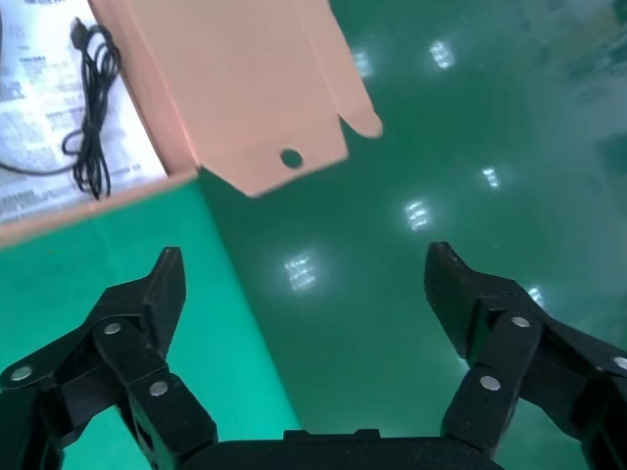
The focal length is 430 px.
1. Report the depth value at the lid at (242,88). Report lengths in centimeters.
about 39.0 cm
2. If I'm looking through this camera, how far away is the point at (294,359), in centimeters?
about 43.9 cm
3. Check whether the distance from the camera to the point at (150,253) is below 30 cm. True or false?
false
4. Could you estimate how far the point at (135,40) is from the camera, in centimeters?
about 34.5 cm
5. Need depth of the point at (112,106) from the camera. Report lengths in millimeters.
about 365 mm
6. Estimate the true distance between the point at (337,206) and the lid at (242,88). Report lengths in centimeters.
about 18.6 cm
